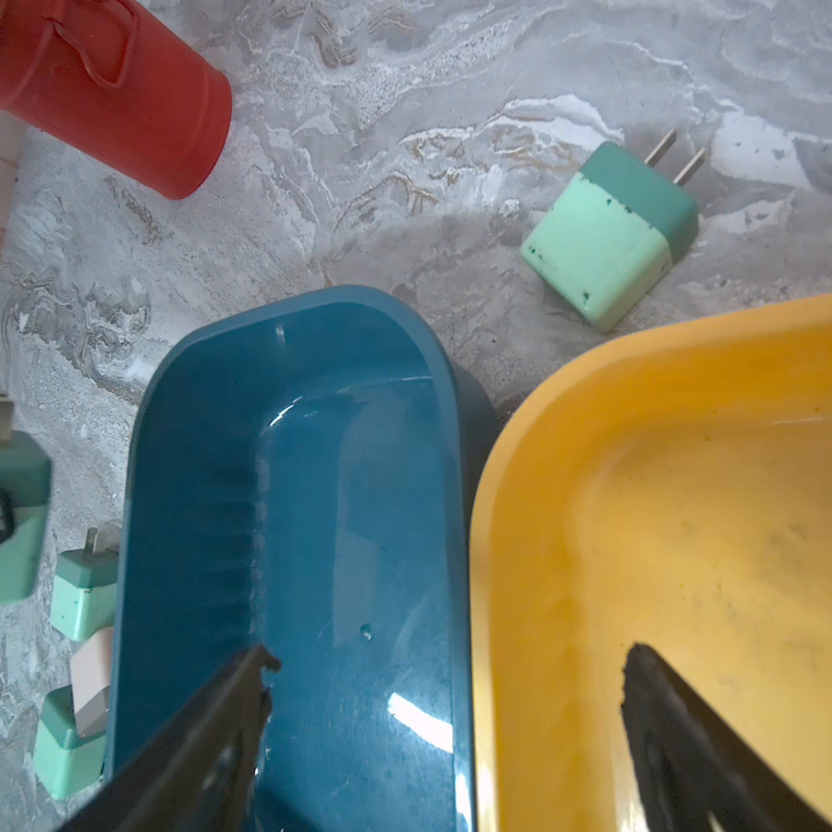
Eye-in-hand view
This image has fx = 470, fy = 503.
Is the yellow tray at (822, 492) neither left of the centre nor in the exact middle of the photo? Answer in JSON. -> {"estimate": "yes"}
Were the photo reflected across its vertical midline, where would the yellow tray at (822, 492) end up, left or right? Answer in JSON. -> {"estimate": "left"}
